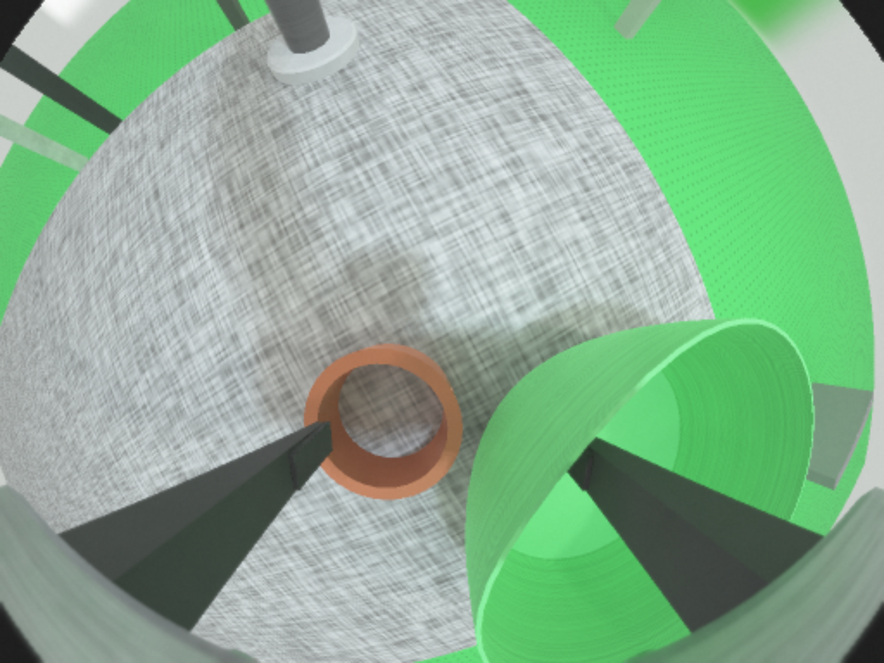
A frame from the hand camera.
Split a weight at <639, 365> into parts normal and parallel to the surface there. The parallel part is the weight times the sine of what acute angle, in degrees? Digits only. 90
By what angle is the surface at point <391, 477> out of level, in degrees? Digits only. 90
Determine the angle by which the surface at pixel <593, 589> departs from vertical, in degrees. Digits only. 10
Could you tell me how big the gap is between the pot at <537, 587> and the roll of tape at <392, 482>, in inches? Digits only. 0.5
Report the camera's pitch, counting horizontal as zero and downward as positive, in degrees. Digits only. 87
